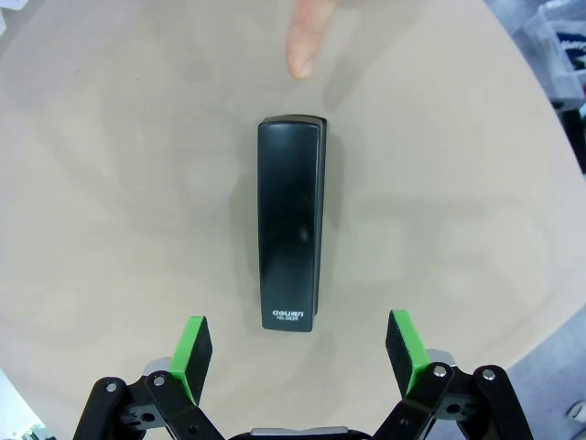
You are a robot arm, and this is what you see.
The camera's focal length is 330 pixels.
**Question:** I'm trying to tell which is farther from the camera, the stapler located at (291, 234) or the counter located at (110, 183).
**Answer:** The counter sits farther back.

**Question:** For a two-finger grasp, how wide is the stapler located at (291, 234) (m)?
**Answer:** 0.029m wide.

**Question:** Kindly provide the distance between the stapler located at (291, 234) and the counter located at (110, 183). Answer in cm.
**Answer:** Straight line: 14.1cm.

